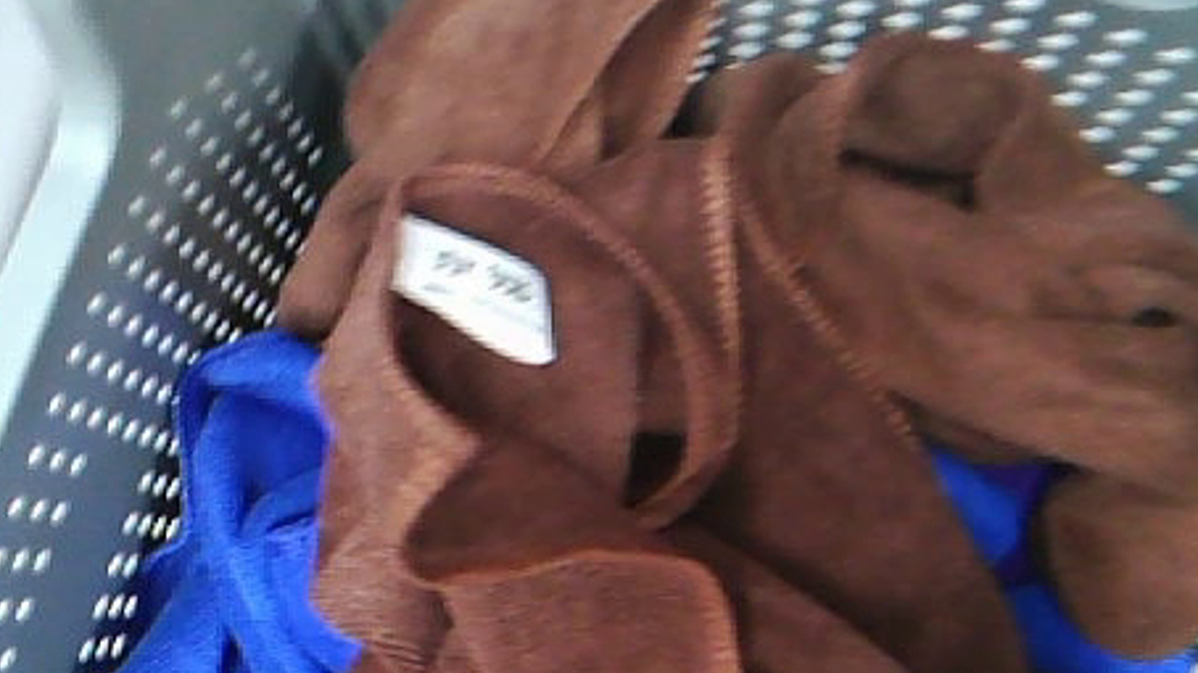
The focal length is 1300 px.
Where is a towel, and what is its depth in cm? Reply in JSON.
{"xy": [1027, 299], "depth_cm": 27.3}
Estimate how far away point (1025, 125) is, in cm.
28.7
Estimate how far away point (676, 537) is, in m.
0.280
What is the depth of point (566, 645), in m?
0.247
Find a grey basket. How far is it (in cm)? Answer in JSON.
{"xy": [207, 14], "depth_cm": 24.8}
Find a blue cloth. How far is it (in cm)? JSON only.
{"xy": [236, 655], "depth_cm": 29.7}
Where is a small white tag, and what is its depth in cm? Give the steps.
Pixel: (476, 286)
Edges: (399, 250), (550, 325)
Size in the image = √((550 − 399)² + (325 − 250)²) = 169 px
Real size ≈ 3.2 cm
Depth = focal length × real size / size in the image = 1300 × 3.2 / 169 = 24.6 cm
